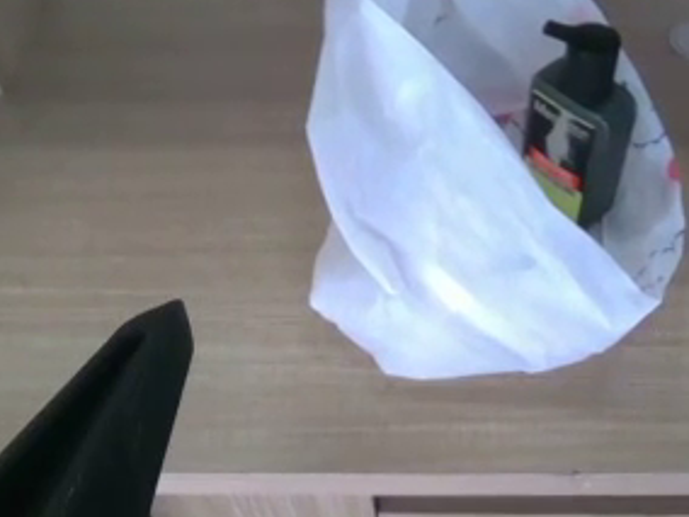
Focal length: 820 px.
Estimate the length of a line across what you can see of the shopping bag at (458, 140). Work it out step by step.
Physical size ≈ 22.1 cm
Endpoints: (309, 145), (666, 135)
Size in pixels = √((666 - 309)² + (145 - 135)²) = 357 px
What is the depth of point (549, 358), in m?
0.43
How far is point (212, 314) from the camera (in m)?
0.49
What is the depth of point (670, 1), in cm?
65.9
